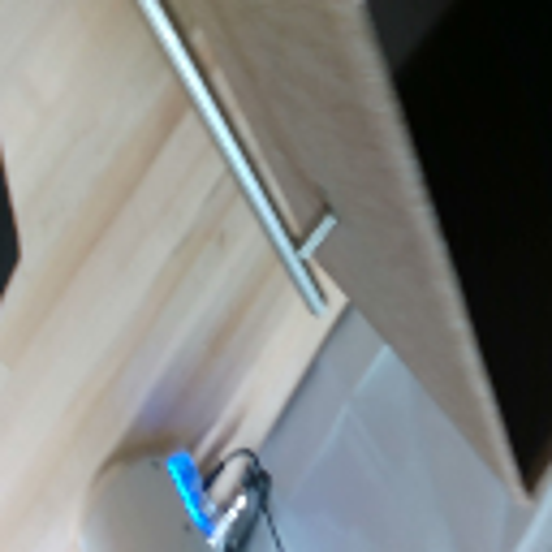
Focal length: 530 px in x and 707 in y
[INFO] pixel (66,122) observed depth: 51.8 centimetres
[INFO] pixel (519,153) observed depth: 36.2 centimetres
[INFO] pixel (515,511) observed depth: 62.3 centimetres
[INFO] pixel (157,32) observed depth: 21.3 centimetres
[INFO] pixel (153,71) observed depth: 54.7 centimetres
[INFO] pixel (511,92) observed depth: 36.8 centimetres
